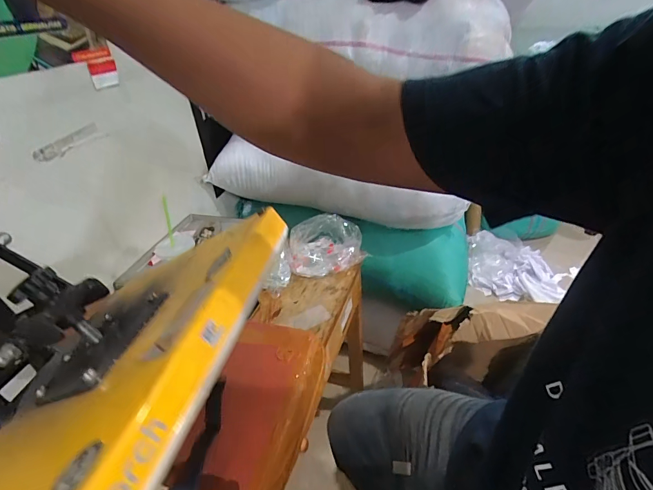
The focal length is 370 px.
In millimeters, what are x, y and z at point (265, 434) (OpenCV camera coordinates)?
(-80, 252, 485)

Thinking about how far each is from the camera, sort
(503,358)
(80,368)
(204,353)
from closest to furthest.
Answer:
(204,353)
(80,368)
(503,358)

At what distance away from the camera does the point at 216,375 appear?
13.01 inches

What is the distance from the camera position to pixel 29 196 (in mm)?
804

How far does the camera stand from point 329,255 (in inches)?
35.72

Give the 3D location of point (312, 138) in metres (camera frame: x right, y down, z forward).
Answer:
(-0.012, -0.092, 0.317)

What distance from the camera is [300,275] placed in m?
0.923

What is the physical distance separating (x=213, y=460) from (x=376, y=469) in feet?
1.121

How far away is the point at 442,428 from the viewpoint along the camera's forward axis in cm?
55.0

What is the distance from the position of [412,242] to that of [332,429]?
72.4cm

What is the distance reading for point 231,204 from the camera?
1.379 meters

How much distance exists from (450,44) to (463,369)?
3.248ft

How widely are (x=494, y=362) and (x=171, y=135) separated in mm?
1245

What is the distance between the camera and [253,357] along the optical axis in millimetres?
585

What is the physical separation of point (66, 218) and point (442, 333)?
1.010 metres

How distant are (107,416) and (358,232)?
738 mm

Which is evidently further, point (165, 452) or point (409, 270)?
point (409, 270)

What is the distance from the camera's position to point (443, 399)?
0.602 meters

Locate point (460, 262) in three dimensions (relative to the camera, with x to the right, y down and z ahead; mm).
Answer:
(465, 62, 1270)

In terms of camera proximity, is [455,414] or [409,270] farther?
[409,270]

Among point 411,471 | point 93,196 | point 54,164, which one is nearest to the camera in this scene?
point 411,471

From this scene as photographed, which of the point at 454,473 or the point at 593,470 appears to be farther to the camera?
the point at 454,473

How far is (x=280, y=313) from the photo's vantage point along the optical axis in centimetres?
84.3
